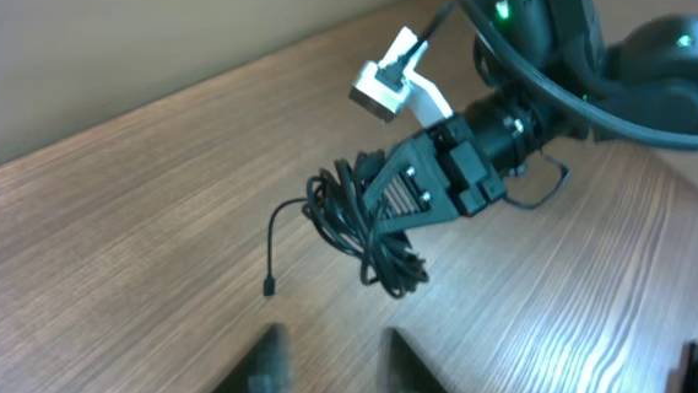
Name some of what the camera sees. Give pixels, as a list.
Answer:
- cables [356,227]

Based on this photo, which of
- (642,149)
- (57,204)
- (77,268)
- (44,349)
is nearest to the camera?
(44,349)

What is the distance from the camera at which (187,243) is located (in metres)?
0.411

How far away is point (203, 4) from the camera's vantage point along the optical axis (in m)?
0.458

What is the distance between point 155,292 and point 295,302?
0.451ft

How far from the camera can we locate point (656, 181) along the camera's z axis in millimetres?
779

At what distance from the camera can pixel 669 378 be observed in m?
0.528

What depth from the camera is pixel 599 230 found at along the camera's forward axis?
64.2 centimetres

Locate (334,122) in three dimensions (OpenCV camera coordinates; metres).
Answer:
(-0.022, -0.107, 0.576)

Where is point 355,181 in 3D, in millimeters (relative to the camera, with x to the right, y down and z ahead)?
(4, -10, 258)

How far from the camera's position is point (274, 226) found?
455 mm

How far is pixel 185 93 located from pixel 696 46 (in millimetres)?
502

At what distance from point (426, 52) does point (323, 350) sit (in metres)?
0.578

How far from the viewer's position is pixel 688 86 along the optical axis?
0.758ft

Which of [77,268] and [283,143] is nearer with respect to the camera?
[77,268]

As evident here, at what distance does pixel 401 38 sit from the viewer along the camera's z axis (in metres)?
0.285

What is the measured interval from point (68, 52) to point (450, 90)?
1.860ft

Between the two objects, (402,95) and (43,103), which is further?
(43,103)
